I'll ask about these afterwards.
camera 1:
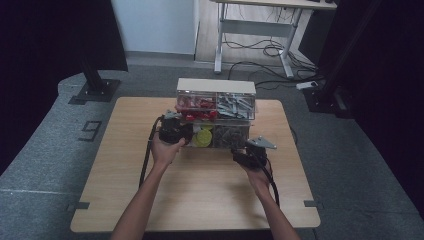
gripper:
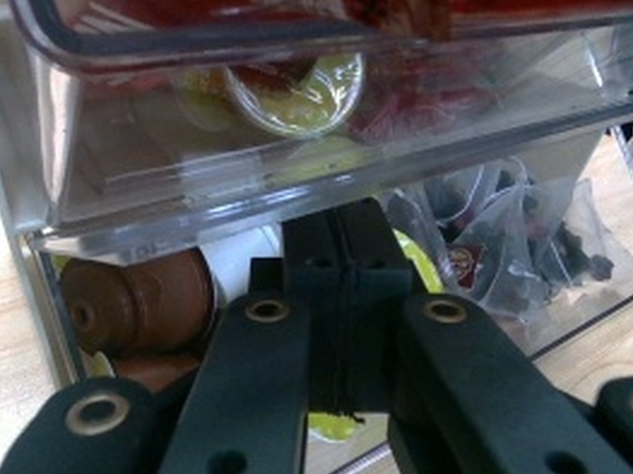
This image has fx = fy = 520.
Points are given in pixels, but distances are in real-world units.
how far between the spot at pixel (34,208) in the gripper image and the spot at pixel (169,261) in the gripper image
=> 2.1 in
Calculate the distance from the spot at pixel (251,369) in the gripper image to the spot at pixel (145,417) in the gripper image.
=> 0.5 in
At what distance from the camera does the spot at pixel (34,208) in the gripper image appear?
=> 4.7 in
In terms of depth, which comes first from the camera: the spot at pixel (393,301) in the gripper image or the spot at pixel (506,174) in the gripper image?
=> The spot at pixel (393,301) in the gripper image
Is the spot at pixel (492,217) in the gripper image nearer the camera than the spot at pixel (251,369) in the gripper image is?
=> No
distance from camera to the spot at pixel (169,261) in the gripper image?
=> 6.6 in
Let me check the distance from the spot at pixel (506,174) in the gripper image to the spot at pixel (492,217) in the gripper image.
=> 1.3 in
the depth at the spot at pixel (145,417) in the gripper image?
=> 2.3 in
